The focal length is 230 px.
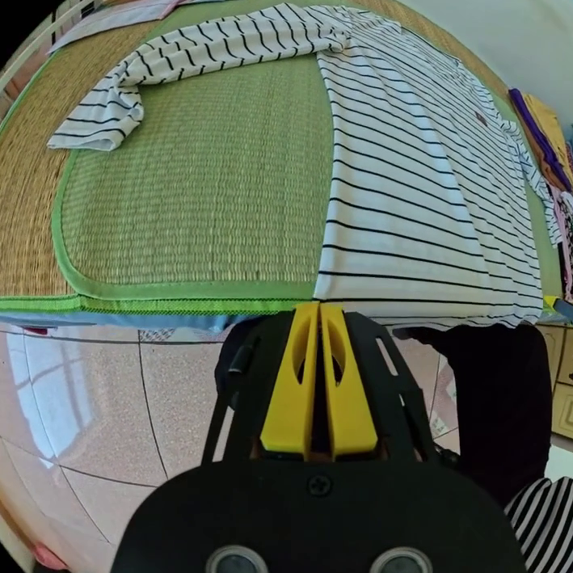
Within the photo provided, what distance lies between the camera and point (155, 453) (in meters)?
0.625

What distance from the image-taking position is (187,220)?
0.183 metres

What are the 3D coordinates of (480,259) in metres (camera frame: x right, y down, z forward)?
(0.275, -0.048, 0.251)

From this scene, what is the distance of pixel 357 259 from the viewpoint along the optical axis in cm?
21.0

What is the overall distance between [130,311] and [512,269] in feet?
1.866

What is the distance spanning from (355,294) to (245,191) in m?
0.137

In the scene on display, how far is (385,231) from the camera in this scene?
0.727ft

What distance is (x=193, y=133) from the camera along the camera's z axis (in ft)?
0.632

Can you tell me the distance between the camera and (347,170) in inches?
8.60

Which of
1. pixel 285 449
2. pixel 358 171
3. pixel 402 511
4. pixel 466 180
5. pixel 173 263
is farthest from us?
pixel 466 180

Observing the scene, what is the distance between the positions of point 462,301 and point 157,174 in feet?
1.214

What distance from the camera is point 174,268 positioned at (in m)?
0.178

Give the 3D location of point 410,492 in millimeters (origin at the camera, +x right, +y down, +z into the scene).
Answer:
(28, 49, 35)

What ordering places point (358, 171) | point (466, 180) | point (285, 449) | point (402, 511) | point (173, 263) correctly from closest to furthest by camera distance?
point (402, 511), point (285, 449), point (173, 263), point (358, 171), point (466, 180)

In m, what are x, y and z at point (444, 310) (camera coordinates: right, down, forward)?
(0.188, 0.025, 0.230)

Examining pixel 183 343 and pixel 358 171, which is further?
pixel 183 343

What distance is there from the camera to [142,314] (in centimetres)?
17.5

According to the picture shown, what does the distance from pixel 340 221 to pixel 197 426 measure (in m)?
0.799

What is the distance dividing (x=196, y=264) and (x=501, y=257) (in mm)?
446

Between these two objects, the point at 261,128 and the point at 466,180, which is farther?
the point at 466,180

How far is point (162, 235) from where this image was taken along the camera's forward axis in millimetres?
179

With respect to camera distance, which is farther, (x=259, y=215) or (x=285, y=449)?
(x=259, y=215)

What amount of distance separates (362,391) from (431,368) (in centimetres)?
111.1
